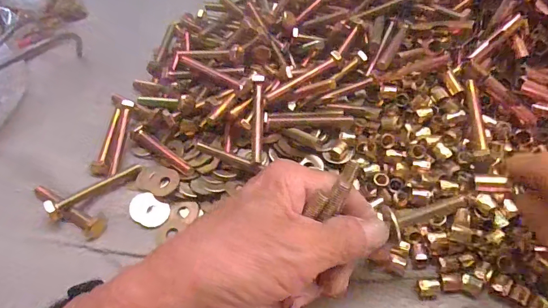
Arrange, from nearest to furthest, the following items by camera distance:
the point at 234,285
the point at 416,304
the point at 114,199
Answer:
the point at 234,285 < the point at 416,304 < the point at 114,199

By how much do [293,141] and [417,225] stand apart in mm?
99

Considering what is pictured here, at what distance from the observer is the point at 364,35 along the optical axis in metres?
0.310

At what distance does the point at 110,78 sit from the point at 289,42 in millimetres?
180

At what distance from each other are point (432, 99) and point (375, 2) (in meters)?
0.103

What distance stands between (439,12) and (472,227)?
0.165 m

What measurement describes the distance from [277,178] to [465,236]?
0.406 ft

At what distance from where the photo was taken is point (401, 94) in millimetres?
272

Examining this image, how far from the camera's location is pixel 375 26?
0.311m

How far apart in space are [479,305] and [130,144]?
0.254 metres

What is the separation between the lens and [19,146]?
0.959 ft

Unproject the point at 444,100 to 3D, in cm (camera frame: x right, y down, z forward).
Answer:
(11.6, -3.6, 26.5)

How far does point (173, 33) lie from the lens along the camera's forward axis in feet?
1.196

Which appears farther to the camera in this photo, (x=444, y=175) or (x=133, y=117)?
(x=133, y=117)

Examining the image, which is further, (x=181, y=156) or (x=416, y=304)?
(x=181, y=156)

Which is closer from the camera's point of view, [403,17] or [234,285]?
[234,285]

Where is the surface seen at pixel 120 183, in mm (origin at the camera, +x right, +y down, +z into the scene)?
(-109, 21, 276)

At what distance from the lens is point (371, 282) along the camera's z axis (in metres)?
0.226

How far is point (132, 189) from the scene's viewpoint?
276 millimetres

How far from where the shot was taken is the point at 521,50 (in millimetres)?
277

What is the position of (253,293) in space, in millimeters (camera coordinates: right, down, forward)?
(-9, 58, 162)

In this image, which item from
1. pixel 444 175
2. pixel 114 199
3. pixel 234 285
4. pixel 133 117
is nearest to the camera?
pixel 234 285

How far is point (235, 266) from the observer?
15.7 centimetres
